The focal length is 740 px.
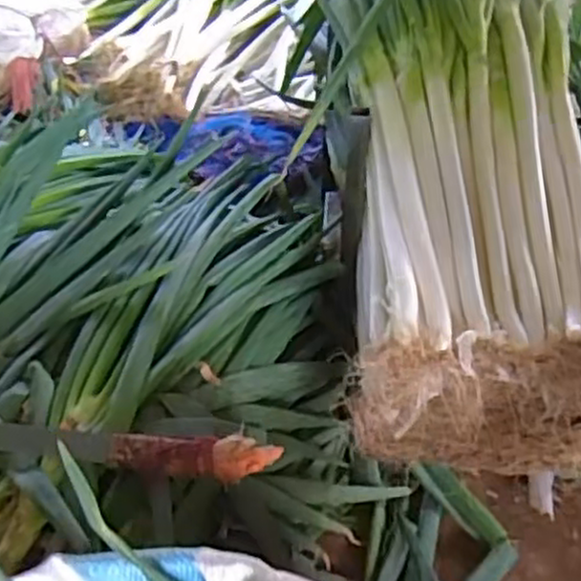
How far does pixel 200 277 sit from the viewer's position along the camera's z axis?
0.89m

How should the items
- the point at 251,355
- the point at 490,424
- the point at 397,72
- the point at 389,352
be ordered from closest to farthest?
the point at 389,352, the point at 490,424, the point at 251,355, the point at 397,72

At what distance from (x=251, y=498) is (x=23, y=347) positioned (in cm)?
30.5

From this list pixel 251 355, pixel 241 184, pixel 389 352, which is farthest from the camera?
pixel 241 184

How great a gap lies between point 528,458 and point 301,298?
31.9 cm

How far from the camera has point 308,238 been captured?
3.247 ft

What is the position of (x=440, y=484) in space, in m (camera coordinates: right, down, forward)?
(0.195, 0.253, 1.006)

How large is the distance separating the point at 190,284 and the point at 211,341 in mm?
82

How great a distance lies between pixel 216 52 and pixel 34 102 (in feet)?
1.50

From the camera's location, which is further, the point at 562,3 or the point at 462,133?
the point at 562,3

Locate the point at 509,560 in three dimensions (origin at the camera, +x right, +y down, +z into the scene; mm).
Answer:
(261, 321, 924)

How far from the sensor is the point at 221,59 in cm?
177.6

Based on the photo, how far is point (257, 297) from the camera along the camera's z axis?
0.88 m

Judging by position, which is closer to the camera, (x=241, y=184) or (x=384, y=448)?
(x=384, y=448)

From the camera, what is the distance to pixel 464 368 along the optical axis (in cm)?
68.4

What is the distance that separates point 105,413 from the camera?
737 millimetres

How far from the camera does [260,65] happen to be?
176.6 cm

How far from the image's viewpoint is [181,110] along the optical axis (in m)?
1.63

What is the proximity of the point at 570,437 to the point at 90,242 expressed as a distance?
1.969 ft

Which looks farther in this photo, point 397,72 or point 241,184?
point 241,184

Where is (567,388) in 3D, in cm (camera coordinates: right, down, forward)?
(24.7, 8.7, 68.6)

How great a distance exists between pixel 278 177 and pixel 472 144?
0.933 feet

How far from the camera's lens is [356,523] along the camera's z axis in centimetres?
96.8
